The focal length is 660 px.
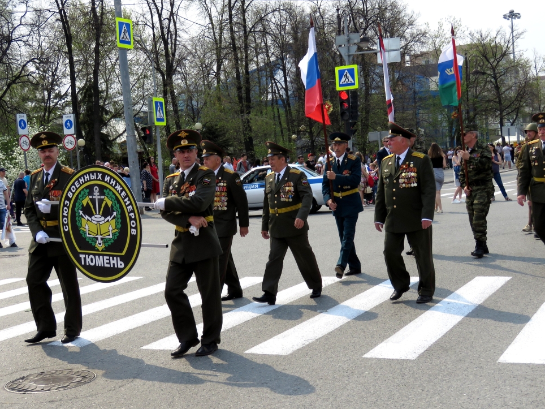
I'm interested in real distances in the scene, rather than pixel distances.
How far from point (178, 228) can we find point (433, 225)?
10197 millimetres

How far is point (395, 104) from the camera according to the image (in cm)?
4576

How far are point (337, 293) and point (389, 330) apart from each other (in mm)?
1967

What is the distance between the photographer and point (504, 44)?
58855mm

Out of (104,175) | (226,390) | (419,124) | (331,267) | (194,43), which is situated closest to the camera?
(226,390)

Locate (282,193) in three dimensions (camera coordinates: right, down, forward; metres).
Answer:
(0.13, -0.13, 8.01)

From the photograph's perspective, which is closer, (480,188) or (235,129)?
(480,188)

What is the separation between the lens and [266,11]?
40154 mm

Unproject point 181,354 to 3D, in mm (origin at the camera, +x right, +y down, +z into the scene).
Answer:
(-779, 1291, 5702)

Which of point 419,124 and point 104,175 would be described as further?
point 419,124

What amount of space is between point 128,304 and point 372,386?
4340mm

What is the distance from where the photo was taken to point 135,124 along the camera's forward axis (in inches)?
1859

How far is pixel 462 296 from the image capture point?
293 inches

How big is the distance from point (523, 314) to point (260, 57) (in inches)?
1460

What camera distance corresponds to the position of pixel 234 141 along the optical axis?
41.3 m

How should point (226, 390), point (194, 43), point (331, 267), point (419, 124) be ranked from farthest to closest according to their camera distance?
1. point (419, 124)
2. point (194, 43)
3. point (331, 267)
4. point (226, 390)

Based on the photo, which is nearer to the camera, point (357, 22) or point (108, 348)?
point (108, 348)

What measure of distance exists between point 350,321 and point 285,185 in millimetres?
2066

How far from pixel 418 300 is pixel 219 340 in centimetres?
250

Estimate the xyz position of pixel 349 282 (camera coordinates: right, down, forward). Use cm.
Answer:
(101, 103, 880)

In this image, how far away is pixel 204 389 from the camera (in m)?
4.78

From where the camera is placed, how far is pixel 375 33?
43209 millimetres

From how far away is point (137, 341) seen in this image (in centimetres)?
633
